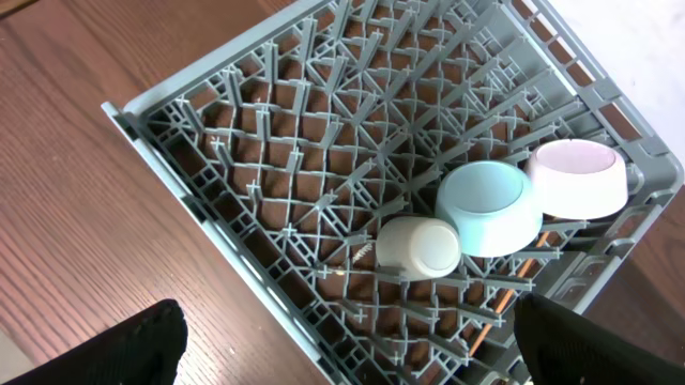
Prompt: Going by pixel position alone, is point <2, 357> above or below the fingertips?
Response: Below

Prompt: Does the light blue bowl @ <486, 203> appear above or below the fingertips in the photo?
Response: Above

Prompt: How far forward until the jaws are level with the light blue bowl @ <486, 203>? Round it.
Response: Roughly 25 cm

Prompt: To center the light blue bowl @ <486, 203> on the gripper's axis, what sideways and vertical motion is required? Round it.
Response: Right: 15 cm / down: 10 cm

